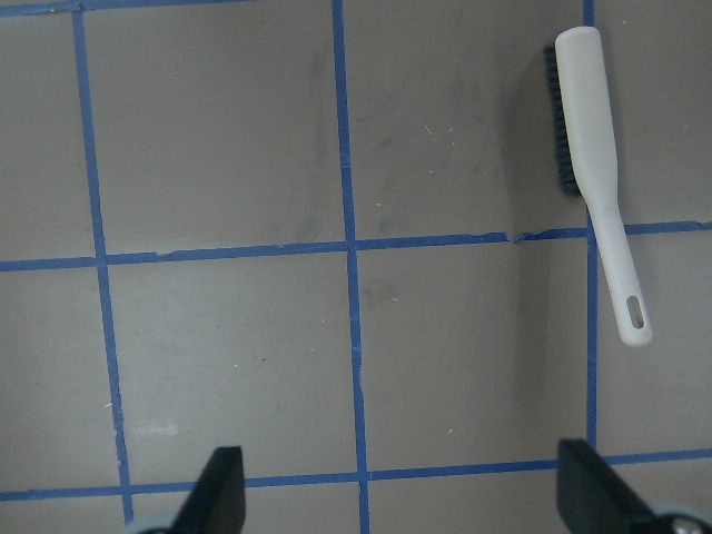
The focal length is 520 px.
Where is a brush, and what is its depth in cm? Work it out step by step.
Location: (586, 158)
Opposite edges: (566, 31), (619, 333)
Apparent span = √((619 − 566)² + (333 − 31)²) = 307 px
True span ≈ 26.1 cm
Distance from the camera = focal length × true span / apparent span = 520 × 26.1 / 307 = 44.2 cm
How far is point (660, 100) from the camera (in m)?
0.49
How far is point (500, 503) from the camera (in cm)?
54.3
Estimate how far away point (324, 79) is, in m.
0.49
